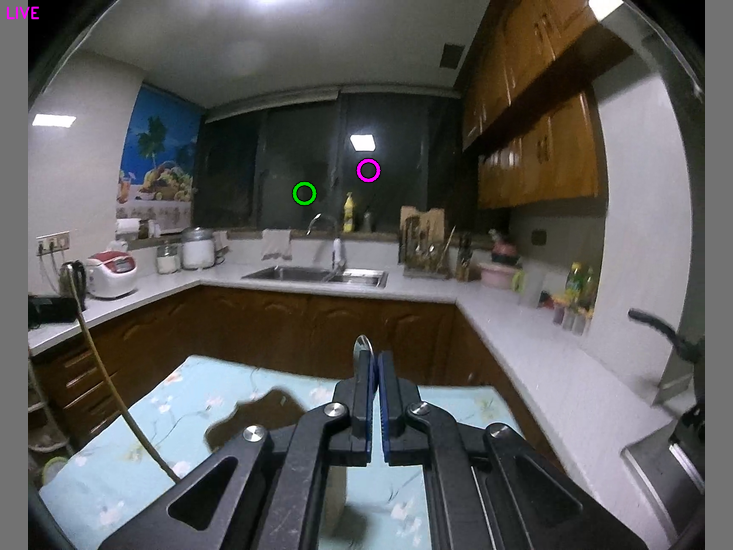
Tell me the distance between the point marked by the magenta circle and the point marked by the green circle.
approximately 52 centimeters
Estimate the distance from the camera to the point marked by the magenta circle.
approximately 178 centimeters
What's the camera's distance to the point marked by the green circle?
approximately 185 centimeters
